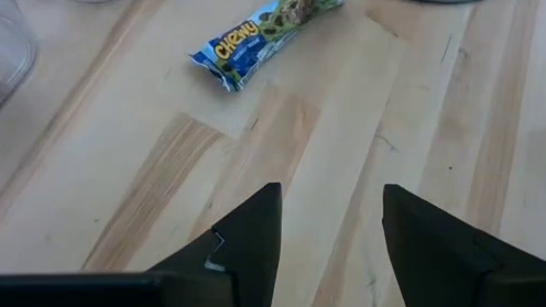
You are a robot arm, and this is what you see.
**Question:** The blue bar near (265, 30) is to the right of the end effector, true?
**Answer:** no

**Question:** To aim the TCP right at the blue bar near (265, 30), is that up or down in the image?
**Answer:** up

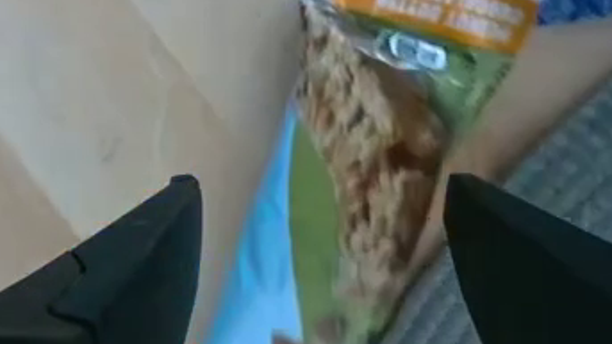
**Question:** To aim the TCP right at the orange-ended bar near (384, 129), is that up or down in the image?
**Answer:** up

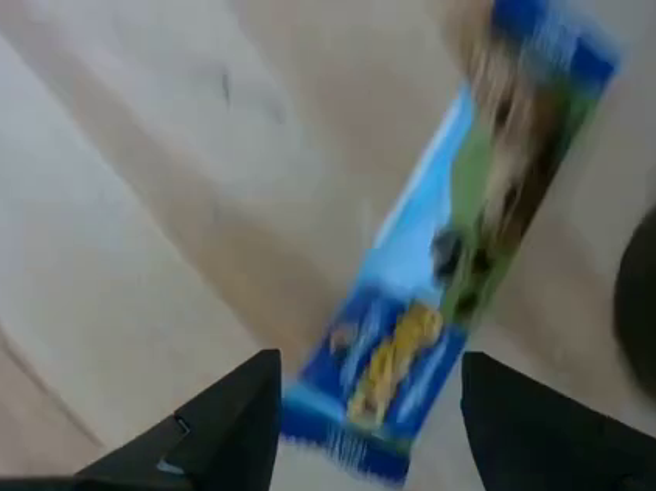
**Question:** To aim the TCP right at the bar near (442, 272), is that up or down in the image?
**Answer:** up

